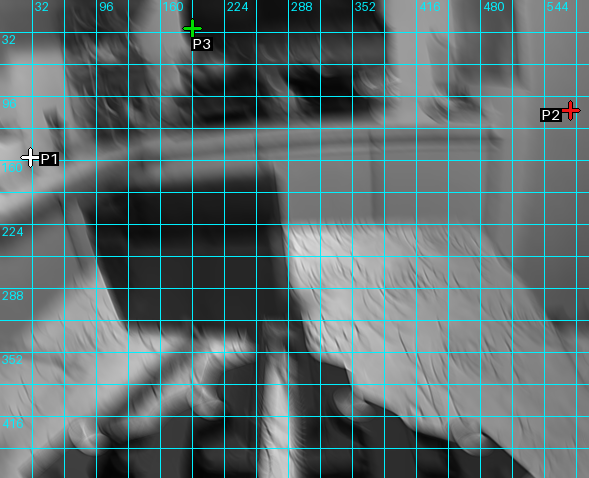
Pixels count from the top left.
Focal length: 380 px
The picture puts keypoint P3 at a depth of 146 centimetres.
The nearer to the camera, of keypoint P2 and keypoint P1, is keypoint P2.
